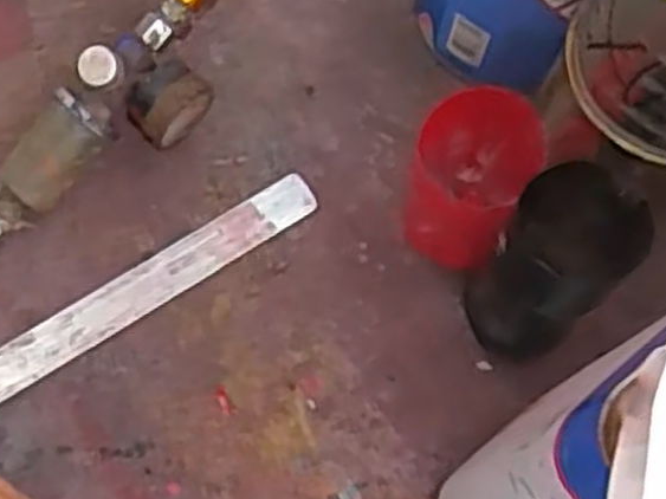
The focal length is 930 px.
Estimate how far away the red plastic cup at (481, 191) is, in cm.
45.0
